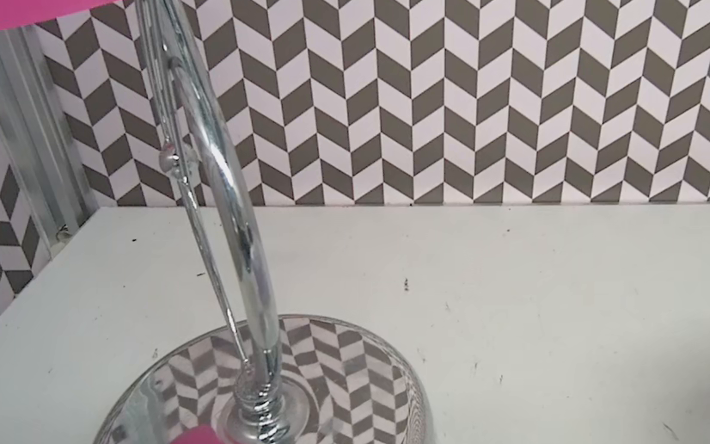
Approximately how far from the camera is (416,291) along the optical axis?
388mm

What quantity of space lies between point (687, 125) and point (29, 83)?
1.758 ft

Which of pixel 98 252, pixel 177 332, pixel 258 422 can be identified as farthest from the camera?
pixel 98 252

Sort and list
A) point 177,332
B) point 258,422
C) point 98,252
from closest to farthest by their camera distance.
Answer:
point 258,422 → point 177,332 → point 98,252

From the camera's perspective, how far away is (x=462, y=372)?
324 millimetres

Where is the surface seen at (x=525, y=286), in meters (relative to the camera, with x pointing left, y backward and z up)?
(-0.119, -0.390, -0.043)

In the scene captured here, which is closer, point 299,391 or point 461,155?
point 299,391

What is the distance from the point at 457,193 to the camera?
506 mm

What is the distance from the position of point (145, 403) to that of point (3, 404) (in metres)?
0.098

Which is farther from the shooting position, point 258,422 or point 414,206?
point 414,206

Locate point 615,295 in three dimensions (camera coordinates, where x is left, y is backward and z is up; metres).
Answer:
(-0.177, -0.379, -0.047)

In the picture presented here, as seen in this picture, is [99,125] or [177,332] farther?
[99,125]

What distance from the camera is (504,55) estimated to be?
0.448 m

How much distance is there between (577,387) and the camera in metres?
0.310

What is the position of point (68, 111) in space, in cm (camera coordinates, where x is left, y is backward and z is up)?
(24.1, -50.9, 8.7)

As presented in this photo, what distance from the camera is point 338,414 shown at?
11.21 inches

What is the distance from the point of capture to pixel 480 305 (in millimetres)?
374

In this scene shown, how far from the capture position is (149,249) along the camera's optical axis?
0.464 meters

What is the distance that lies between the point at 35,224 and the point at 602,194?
1.669 feet

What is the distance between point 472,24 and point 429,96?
62 millimetres

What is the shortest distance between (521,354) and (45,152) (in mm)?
417

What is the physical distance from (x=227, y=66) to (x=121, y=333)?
21.1 centimetres

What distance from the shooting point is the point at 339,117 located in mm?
483
